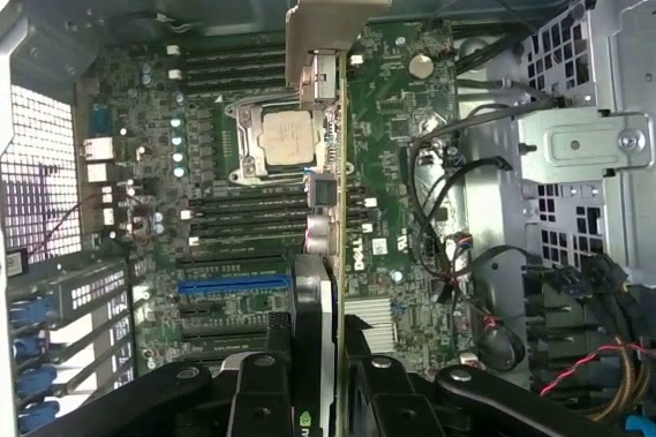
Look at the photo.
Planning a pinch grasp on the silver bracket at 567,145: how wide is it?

Roughly 0.047 meters.

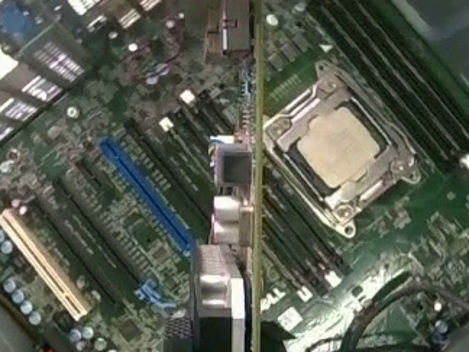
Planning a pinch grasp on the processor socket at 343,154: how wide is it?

Roughly 0.074 meters.

